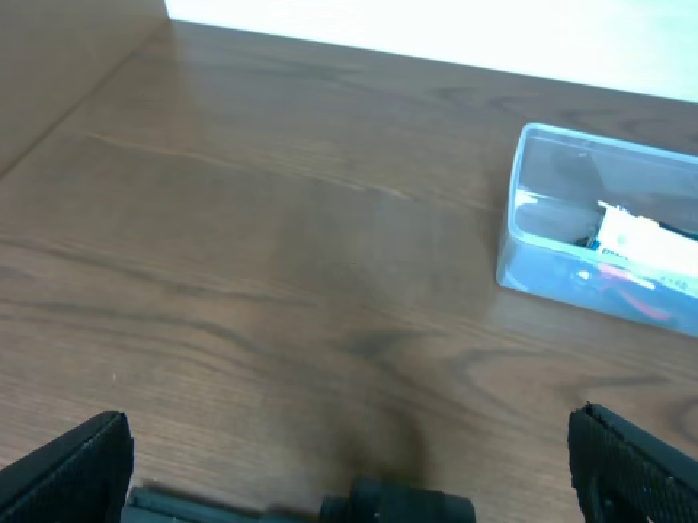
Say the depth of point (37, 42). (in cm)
62.7cm
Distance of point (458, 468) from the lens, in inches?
15.8in
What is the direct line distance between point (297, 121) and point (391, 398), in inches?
17.1in
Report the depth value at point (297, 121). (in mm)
693mm
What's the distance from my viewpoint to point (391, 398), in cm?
43.8cm
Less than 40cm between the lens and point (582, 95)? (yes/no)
no
